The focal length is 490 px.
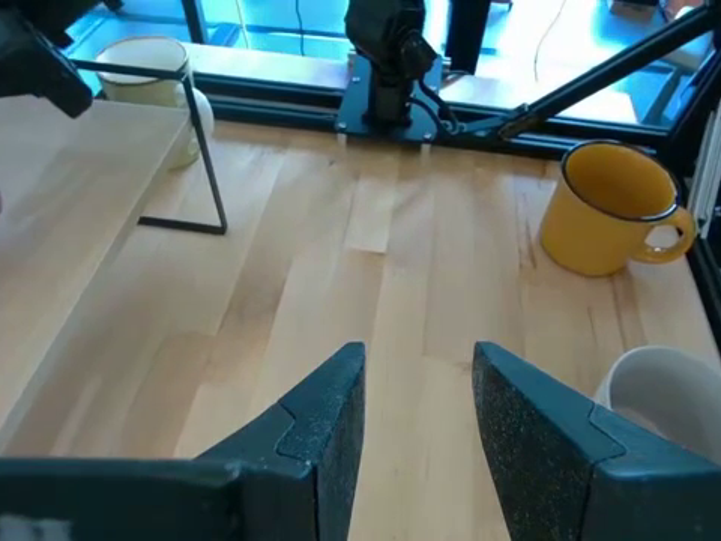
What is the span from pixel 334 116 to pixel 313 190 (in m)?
0.13

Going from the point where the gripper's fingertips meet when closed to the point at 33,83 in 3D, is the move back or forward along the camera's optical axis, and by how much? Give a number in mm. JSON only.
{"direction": "forward", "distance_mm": 167}

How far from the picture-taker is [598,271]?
0.50 metres

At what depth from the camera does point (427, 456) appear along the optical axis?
0.39 meters

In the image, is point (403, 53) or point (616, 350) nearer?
point (616, 350)

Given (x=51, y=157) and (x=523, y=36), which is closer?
(x=51, y=157)

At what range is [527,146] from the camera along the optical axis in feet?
2.03

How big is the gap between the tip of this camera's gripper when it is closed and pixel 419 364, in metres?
0.34

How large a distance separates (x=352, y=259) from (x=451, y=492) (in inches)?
9.63

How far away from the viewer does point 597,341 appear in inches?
18.04

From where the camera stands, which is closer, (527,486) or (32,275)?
(527,486)

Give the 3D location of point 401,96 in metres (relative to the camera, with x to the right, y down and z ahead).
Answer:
(0.051, -0.212, 0.593)

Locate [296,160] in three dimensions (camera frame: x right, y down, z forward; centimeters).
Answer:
(-7.9, -13.8, 61.1)

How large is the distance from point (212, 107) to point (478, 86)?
1.220ft

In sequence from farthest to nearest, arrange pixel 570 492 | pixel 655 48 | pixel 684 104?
1. pixel 684 104
2. pixel 655 48
3. pixel 570 492

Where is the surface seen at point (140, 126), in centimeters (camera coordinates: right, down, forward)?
(-17.9, -11.6, 39.8)

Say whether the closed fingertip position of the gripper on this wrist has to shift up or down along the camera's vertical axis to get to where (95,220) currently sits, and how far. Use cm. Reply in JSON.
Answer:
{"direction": "up", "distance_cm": 5.4}

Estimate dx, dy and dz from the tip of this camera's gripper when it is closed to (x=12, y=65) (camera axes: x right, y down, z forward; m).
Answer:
(-0.203, -0.132, 0.160)

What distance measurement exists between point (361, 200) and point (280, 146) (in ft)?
0.46

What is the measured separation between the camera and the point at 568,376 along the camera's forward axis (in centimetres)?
43.4

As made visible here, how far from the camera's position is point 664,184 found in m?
0.46

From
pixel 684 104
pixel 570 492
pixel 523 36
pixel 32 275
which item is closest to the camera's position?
pixel 570 492

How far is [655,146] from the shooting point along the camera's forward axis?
24.56 inches

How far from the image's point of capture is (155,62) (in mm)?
518

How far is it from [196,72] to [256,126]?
139 millimetres

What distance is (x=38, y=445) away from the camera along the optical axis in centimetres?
38.5

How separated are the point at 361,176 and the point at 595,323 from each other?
0.31m
